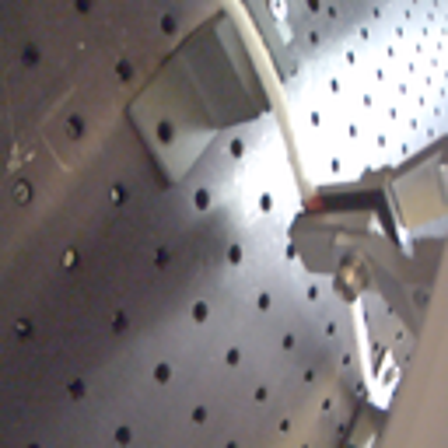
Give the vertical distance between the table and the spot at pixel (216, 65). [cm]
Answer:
roughly 2.0 cm
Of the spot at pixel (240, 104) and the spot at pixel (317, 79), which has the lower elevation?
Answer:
the spot at pixel (317, 79)
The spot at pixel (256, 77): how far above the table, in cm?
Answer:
roughly 2.9 cm
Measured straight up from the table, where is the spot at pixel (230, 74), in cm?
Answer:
roughly 2.4 cm
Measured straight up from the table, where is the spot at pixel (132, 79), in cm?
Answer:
roughly 0.0 cm
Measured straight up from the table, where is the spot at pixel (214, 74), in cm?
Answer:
roughly 1.6 cm
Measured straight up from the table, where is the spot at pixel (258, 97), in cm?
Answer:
roughly 2.9 cm
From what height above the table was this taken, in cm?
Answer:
roughly 12.5 cm
